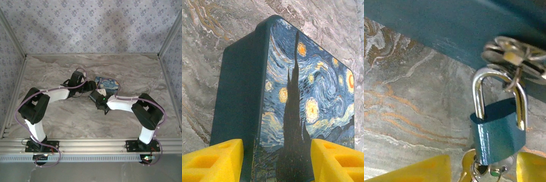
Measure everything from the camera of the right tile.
Input: how far to the padlock seen at (499, 136) from the fingertips
Output: 1.7 centimeters
